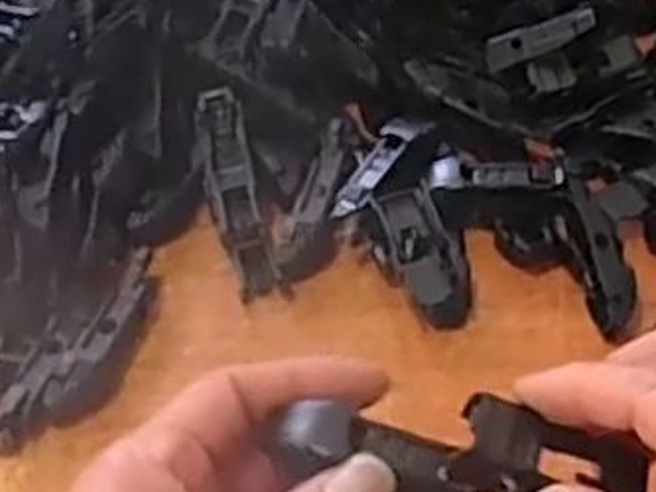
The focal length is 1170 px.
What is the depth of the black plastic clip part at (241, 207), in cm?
48.7
